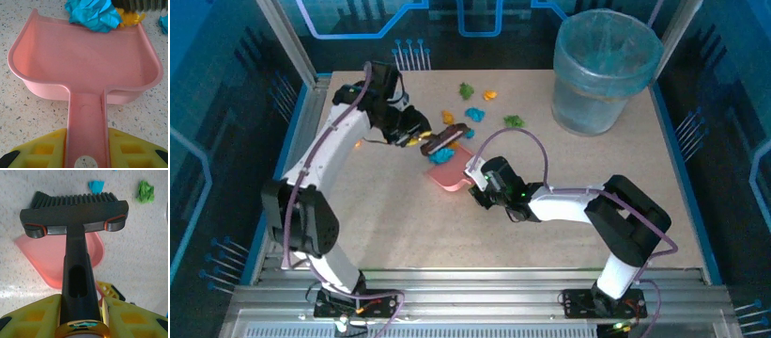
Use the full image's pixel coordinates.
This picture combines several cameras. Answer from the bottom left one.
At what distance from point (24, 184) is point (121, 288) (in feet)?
1.238

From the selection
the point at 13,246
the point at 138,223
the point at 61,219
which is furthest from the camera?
the point at 138,223

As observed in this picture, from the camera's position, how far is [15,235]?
9.07 inches

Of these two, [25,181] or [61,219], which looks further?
[25,181]

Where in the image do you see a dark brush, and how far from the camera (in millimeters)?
(74,215), 150 millimeters

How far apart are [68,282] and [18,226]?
183 millimetres

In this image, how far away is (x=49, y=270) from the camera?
11.10 inches

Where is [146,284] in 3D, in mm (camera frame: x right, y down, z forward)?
(233, 115, 507)

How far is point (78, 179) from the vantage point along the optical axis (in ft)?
0.850

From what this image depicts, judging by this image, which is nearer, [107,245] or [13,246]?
[13,246]

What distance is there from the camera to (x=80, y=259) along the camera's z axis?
0.106 metres

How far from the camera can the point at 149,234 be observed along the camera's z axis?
42.7cm

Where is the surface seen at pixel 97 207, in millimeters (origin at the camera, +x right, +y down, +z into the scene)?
(16, -54, 158)

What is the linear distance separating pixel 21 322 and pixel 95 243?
0.250 metres

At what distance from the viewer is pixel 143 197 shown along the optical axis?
328mm

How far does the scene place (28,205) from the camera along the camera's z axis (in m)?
0.227

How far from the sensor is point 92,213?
152 millimetres

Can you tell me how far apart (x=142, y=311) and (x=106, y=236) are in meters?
0.278
